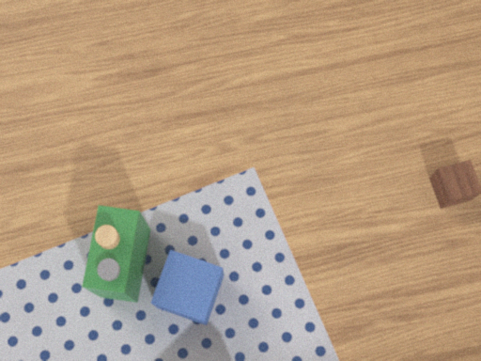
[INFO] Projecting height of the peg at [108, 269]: 0.6cm
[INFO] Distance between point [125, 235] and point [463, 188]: 28.2cm
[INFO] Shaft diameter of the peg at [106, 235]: 1.6cm
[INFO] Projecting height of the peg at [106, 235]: 1.2cm
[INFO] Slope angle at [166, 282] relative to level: 0 degrees
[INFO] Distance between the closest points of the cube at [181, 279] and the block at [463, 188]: 19.7cm
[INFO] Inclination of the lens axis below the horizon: 75 degrees
